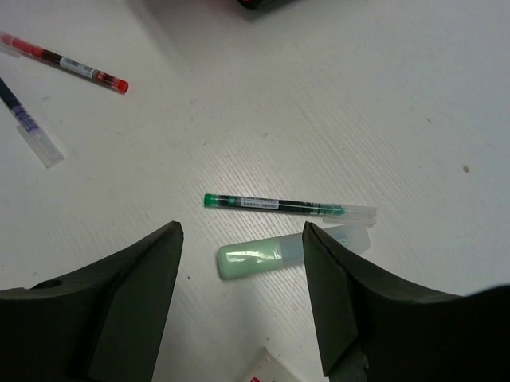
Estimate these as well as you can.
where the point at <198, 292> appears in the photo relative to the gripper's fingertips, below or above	below
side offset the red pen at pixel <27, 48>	left: 19.3 centimeters
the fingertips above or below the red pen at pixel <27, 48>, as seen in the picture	below
